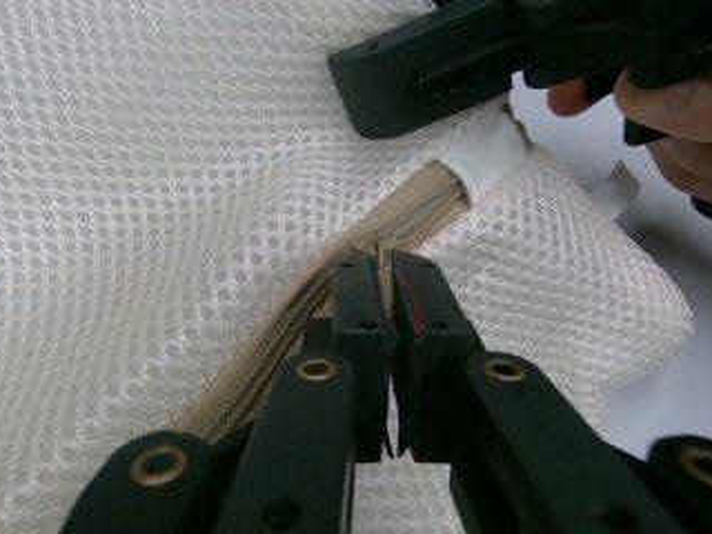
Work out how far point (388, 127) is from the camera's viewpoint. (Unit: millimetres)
135 millimetres from the camera.
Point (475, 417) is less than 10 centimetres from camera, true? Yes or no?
Yes.
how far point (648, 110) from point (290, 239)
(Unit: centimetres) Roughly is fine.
~9 centimetres
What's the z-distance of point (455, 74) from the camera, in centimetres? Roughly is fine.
About 12 centimetres from the camera.
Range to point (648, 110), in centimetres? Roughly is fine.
Depth: 12 centimetres.
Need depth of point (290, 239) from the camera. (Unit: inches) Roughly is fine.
Estimated at 4 inches.
